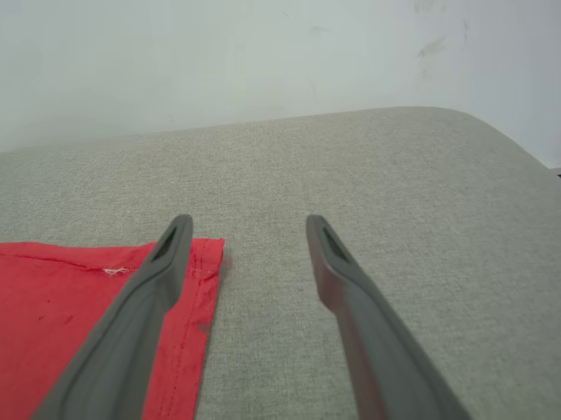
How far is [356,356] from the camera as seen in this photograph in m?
0.07

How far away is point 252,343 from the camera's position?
16.6 centimetres

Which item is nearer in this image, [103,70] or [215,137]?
[215,137]

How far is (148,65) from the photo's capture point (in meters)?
0.46

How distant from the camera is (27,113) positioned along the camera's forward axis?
0.48 m

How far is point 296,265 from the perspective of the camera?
20.3 centimetres

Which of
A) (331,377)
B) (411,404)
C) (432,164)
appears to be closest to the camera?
(411,404)

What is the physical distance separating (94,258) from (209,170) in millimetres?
134

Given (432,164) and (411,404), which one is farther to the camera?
(432,164)

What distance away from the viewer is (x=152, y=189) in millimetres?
264

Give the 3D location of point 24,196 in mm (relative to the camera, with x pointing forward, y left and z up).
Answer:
(263, 267, 14)

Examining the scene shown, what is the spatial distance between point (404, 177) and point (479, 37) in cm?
41.8

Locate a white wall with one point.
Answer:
(163, 58)

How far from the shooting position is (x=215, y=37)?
451 millimetres

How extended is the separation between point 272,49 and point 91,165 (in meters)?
0.34

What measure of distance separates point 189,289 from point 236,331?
0.04 meters

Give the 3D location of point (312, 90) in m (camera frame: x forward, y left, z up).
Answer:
(0.535, -0.058, 0.222)

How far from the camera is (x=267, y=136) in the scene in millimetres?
344
